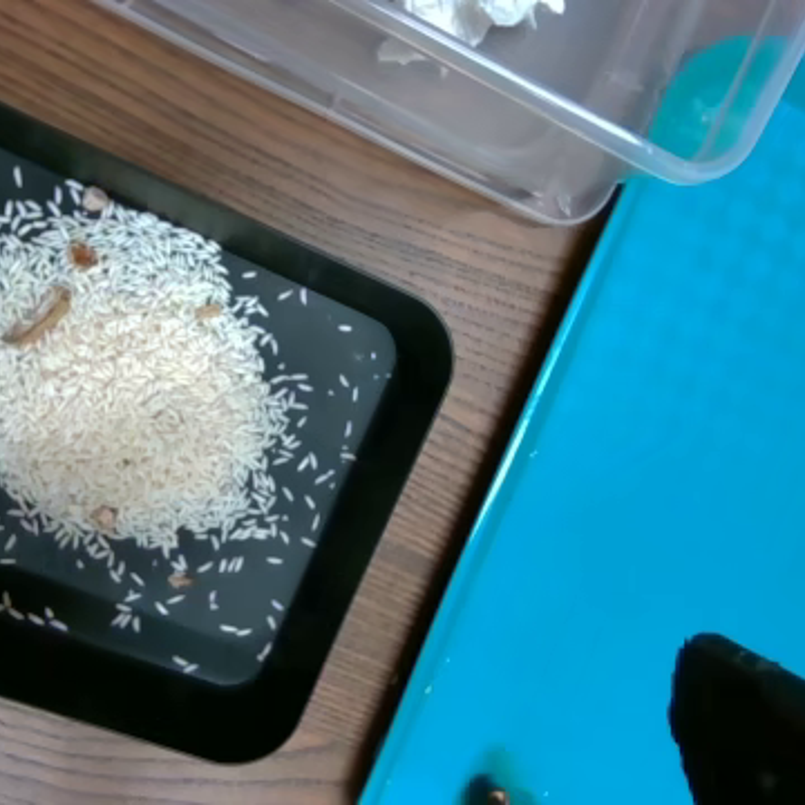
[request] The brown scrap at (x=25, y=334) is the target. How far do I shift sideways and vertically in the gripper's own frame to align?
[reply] Left by 0.113 metres; down by 0.024 metres.
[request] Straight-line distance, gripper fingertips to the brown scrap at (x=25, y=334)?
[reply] 0.217 metres.
